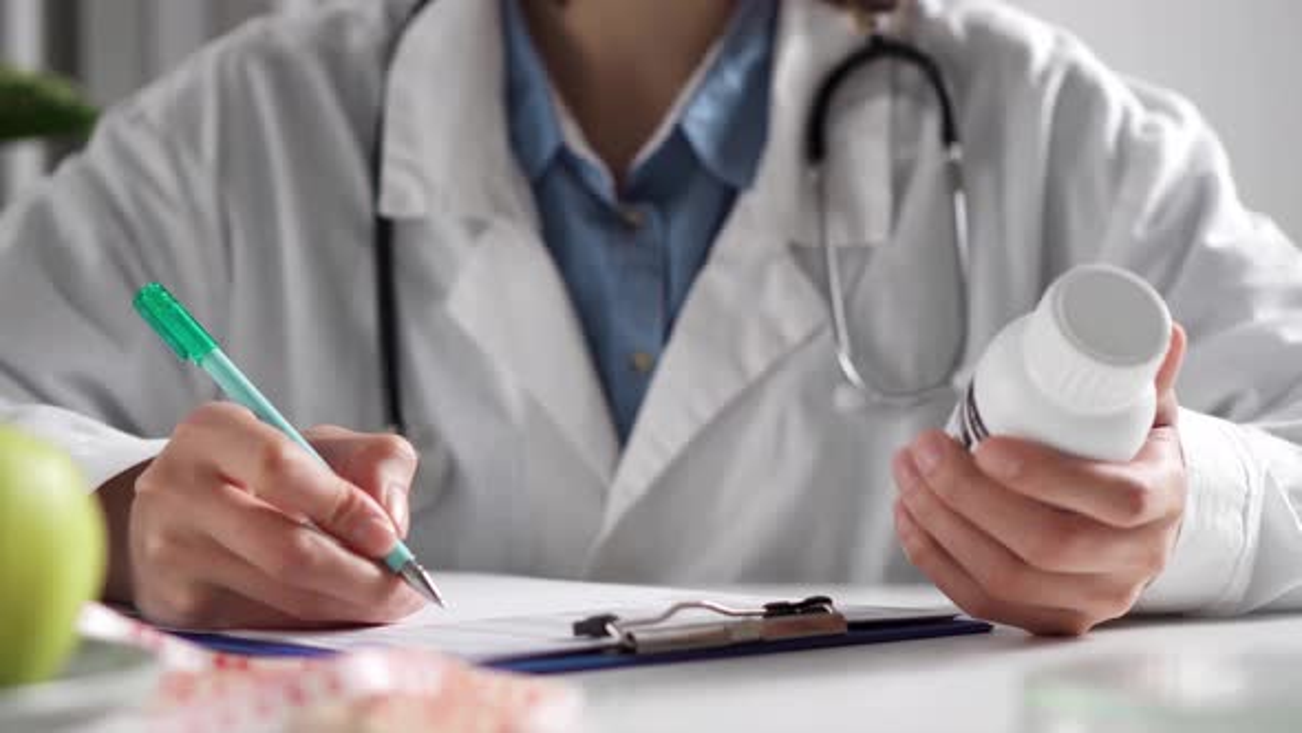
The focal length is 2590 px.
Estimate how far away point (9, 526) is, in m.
0.693
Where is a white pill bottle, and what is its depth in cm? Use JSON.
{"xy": [1073, 369], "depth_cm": 81.7}
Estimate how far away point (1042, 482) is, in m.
0.852
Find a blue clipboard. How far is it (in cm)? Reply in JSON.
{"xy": [687, 636], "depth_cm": 84.5}
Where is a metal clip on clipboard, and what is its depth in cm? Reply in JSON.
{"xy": [718, 630], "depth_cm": 85.4}
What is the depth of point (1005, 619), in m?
0.925
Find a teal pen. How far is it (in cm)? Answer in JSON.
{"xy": [250, 398], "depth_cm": 94.3}
